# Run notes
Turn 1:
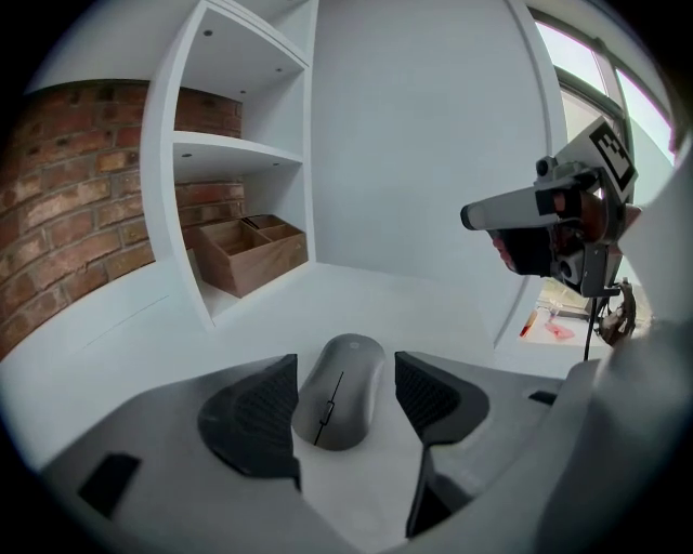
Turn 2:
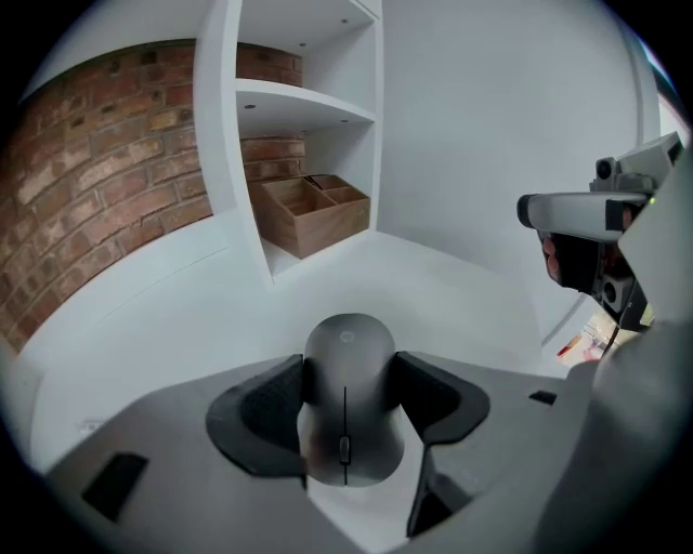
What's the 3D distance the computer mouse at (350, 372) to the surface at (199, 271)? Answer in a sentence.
They're about 34.7 centimeters apart.
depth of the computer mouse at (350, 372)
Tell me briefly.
9.1 centimeters from the camera.
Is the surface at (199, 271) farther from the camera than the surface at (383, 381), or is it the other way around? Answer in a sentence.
The surface at (199, 271) is further away.
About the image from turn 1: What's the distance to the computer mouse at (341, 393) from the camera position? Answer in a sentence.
It's roughly 10.8 centimeters from the lens.
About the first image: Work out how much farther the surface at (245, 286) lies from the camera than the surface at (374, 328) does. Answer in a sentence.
The surface at (245, 286) sits 3.5 centimeters further back.
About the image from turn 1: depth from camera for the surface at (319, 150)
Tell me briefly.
Maybe 59.8 centimeters.
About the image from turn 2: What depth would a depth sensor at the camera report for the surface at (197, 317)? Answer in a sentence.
It's roughly 17.3 centimeters from the lens.
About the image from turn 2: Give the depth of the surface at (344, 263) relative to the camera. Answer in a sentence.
It's roughly 28.0 centimeters from the lens.
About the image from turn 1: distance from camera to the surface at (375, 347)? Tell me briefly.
Looks like 15.3 centimeters.
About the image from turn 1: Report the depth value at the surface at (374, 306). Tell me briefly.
25.4 centimeters, roughly.
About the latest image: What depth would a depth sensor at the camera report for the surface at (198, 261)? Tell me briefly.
Approximately 29.1 centimeters.
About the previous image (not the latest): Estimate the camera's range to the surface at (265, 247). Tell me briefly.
Roughly 27.0 centimeters from the viewpoint.
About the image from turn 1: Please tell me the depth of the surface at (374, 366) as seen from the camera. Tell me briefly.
Looks like 13.5 centimeters.
